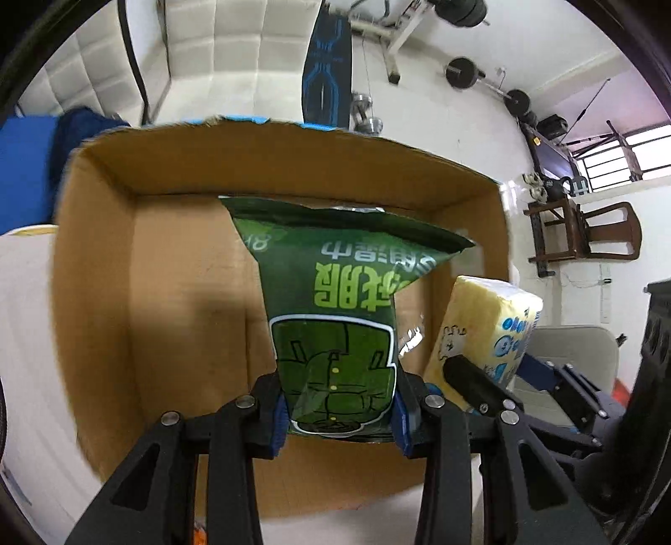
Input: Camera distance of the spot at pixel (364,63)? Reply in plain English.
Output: In camera coordinates, the spot at pixel (364,63) has a depth of 1.15 m.
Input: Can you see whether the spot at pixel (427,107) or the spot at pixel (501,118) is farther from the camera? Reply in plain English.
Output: Of the two, the spot at pixel (427,107) and the spot at pixel (501,118), the farther is the spot at pixel (501,118).
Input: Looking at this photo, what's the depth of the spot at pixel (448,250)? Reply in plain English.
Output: Judging by eye, the spot at pixel (448,250) is 0.08 m from the camera.
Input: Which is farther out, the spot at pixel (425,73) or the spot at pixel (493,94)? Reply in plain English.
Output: Between the spot at pixel (425,73) and the spot at pixel (493,94), the greater distance from the camera belongs to the spot at pixel (493,94).
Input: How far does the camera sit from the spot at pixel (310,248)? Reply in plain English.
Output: The depth of the spot at pixel (310,248) is 0.07 m.
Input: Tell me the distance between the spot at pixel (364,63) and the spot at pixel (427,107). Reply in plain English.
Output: Going straight from the spot at pixel (364,63) to the spot at pixel (427,107) covers 0.49 m.
